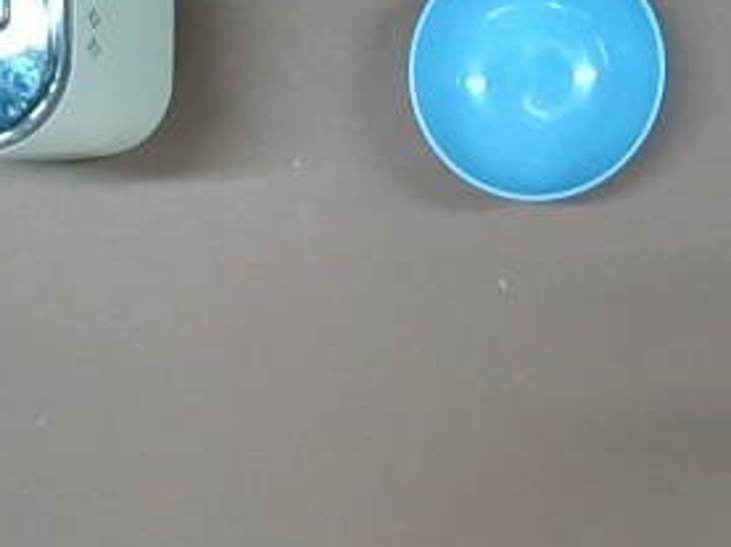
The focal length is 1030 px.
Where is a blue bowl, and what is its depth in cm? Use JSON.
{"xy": [537, 72], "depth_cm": 57.2}
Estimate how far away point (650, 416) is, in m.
0.621
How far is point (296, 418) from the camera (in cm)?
62.9
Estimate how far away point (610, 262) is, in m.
0.608
